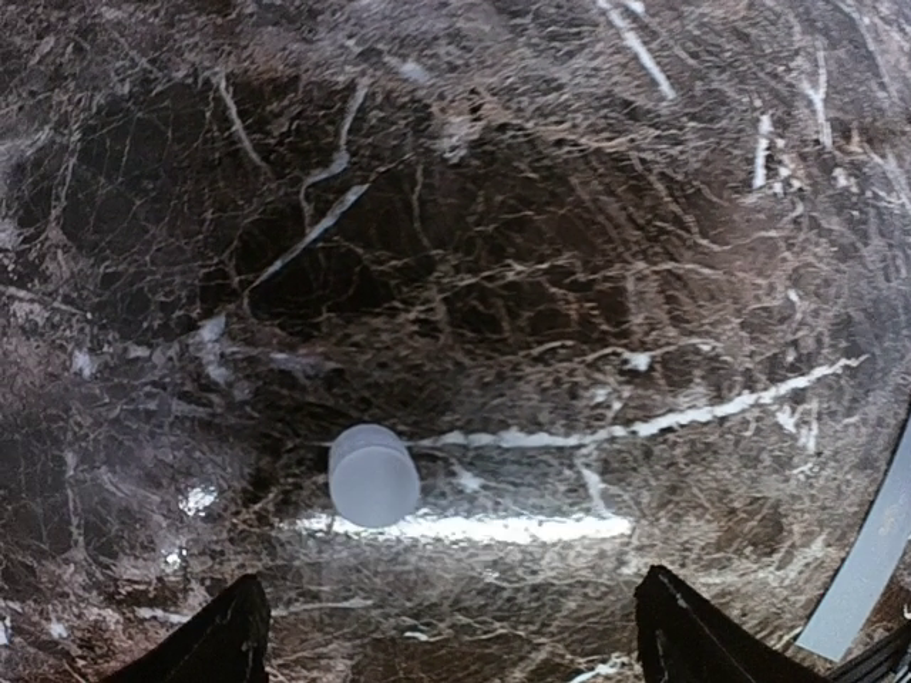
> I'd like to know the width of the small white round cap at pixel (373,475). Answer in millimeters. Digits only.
23
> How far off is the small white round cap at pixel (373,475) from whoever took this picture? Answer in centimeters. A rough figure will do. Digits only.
12
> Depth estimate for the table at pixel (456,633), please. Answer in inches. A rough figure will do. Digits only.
6
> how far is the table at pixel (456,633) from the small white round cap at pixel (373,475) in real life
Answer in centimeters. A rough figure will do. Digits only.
8
